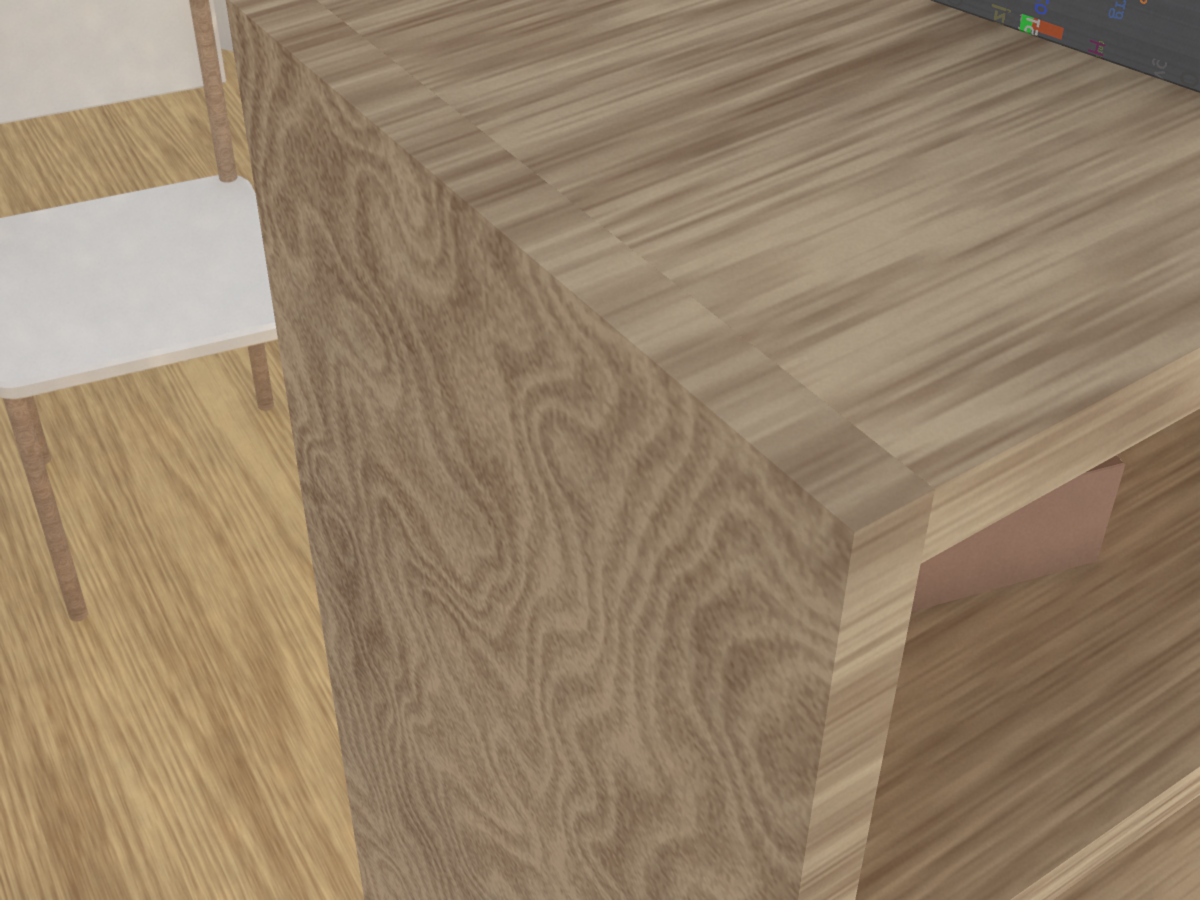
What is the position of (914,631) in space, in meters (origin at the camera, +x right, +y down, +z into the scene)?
(0.076, 0.044, 0.394)

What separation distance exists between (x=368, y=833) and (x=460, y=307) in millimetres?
260

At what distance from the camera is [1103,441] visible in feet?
0.805

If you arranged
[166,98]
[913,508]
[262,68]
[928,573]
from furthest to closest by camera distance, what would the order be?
[166,98] → [928,573] → [262,68] → [913,508]

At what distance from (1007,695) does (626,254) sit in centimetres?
17.2

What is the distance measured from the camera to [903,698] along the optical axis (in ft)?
1.241

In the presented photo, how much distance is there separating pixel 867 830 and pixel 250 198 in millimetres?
2331

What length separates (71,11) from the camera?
2.274 m

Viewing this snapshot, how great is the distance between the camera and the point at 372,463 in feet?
1.204

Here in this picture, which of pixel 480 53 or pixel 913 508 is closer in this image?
pixel 913 508

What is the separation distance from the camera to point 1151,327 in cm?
25.1

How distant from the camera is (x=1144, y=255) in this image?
26.5 cm

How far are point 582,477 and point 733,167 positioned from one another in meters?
0.061

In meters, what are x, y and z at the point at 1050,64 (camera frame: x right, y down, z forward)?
(0.087, -0.074, 0.314)

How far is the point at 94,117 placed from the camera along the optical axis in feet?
11.721

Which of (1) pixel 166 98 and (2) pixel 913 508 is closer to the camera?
(2) pixel 913 508

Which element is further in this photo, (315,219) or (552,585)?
(315,219)

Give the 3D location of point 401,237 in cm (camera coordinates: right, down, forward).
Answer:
(-3.7, -4.0, 30.4)

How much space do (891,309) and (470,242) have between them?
7.4 cm

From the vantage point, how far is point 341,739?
48.7 cm

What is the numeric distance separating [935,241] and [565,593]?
9.4 centimetres

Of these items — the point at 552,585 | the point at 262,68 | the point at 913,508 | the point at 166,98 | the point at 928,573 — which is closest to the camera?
the point at 913,508

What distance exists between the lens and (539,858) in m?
0.376
